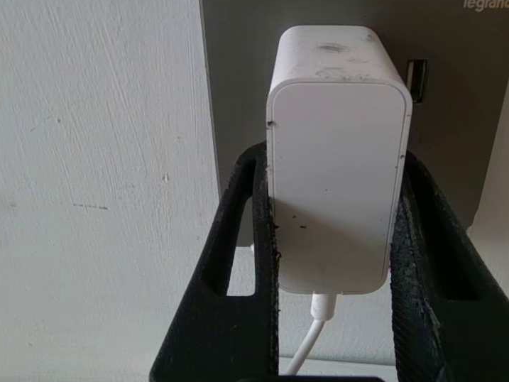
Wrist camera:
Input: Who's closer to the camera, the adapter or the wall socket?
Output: The adapter
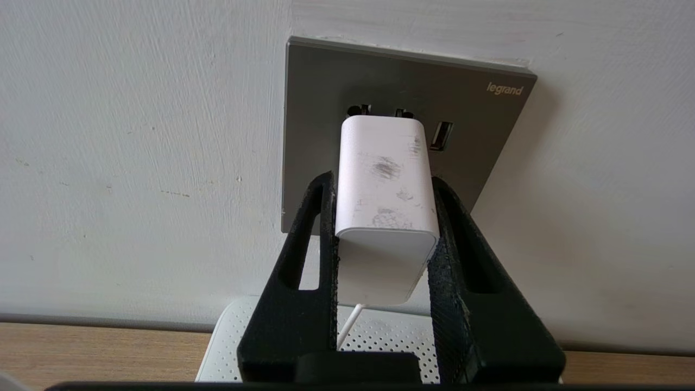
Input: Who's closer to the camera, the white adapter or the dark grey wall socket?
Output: The white adapter
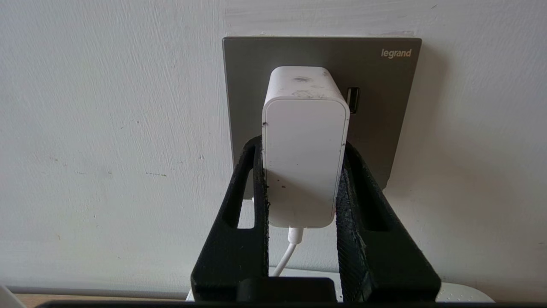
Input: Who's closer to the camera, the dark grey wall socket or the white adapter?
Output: The white adapter
